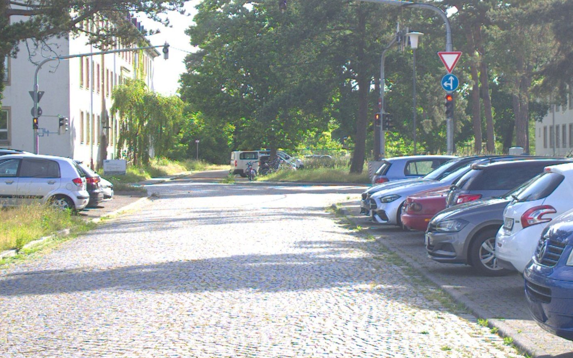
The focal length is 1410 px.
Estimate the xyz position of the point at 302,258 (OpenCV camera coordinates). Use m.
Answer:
(0.24, 1.16, 20.82)

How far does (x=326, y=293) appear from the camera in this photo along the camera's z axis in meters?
15.6

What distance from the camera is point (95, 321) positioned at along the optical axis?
12747mm

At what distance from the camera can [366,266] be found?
19472 mm

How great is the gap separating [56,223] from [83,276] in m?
9.15

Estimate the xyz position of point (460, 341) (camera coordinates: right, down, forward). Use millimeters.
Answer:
(1499, 1386, 12170)

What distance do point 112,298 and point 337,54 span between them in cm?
6166

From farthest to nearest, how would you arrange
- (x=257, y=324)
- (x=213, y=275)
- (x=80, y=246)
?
(x=80, y=246) > (x=213, y=275) > (x=257, y=324)

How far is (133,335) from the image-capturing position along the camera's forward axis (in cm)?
1164

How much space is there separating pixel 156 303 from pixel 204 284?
2.14 m

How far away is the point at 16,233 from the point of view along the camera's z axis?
2407 centimetres

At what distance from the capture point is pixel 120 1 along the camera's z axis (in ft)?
167

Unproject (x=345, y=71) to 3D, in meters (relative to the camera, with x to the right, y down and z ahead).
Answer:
(3.23, -5.79, 76.81)

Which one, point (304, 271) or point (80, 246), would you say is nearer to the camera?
point (304, 271)

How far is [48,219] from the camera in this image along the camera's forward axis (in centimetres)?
2784

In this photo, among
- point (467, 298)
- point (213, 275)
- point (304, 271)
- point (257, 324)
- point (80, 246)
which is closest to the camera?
point (257, 324)

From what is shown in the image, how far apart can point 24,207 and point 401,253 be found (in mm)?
10202

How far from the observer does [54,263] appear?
65.8ft

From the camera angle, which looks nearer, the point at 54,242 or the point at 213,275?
the point at 213,275

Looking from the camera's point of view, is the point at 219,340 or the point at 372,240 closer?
the point at 219,340

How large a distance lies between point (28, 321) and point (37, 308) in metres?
1.03

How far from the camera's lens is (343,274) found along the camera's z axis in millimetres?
18184

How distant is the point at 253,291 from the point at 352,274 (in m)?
2.81
